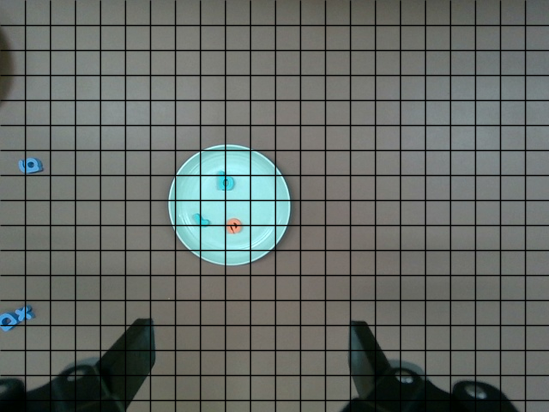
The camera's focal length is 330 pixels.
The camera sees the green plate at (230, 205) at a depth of 55.9 cm.
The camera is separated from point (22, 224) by 58.0 cm.
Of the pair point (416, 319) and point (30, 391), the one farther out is point (416, 319).
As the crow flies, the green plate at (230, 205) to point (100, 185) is 22.7 cm.
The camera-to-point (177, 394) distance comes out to 61.5 cm.
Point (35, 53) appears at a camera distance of 54.2 cm.
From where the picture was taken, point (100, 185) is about 56.8 cm away.
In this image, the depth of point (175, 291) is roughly 58.8 cm.
